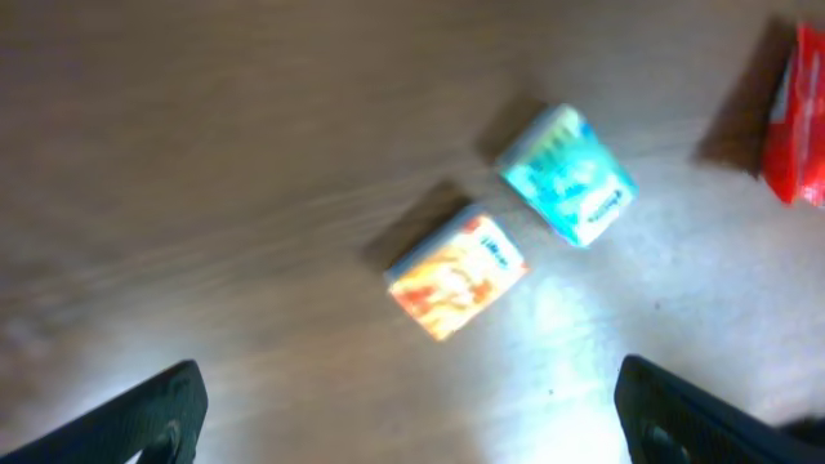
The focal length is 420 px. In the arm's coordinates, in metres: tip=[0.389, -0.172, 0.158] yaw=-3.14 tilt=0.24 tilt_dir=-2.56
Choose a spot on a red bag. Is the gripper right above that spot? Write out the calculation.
Red bag: pixel (797, 116)
Where the gripper would land: (354, 200)
Error right in the picture: about 0.277 m
Error up in the picture: about 0.052 m
Picture right, in the arm's axes = (cos(yaw), sin(yaw)) = (cos(-3.14), sin(-3.14)) = (-1.000, -0.002)
Picture up, in the arm's axes = (-sin(yaw), cos(yaw)) = (0.002, -1.000)
Move = error right * picture right + error up * picture up = 0.277 * (-1.000, -0.002) + 0.052 * (0.002, -1.000) = (-0.277, -0.053) m
Target = tip + move = (0.389, -0.172) + (-0.277, -0.053) = (0.112, -0.225) m
Length of the move = sqrt((-0.277)^2 + (-0.053)^2) = 0.282 m
Lined up (within 0.02 m)? 0.282 >= 0.02, so no
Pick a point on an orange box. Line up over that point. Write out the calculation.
Orange box: pixel (459, 273)
Where the gripper would land: (354, 200)
Error right in the picture: about 0.060 m
Error up in the picture: about -0.042 m
Picture right, in the arm's axes = (cos(yaw), sin(yaw)) = (cos(-3.14), sin(-3.14)) = (-1.000, -0.002)
Picture up, in the arm's axes = (-sin(yaw), cos(yaw)) = (0.002, -1.000)
Move = error right * picture right + error up * picture up = 0.060 * (-1.000, -0.002) + (-0.042) * (0.002, -1.000) = (-0.060, 0.042) m
Target = tip + move = (0.389, -0.172) + (-0.060, 0.042) = (0.329, -0.130) m
Length of the move = sqrt((-0.060)^2 + 0.042^2) = 0.073 m
Lined up already (within 0.02 m)? 0.073 >= 0.02, so no
